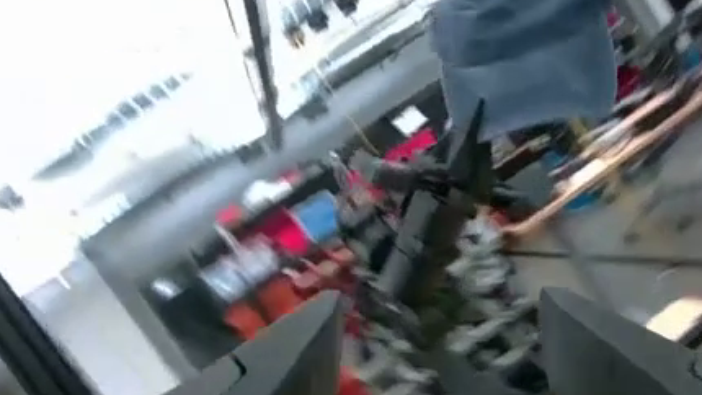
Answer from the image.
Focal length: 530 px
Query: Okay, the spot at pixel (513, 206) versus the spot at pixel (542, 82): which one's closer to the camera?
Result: spot at pixel (542, 82)
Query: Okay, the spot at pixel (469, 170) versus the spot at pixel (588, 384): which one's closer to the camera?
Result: spot at pixel (588, 384)
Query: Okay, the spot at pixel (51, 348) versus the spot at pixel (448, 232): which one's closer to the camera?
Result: spot at pixel (448, 232)
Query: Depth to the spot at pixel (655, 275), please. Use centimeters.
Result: 274.2
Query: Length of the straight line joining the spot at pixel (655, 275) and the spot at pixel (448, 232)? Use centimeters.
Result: 278.7
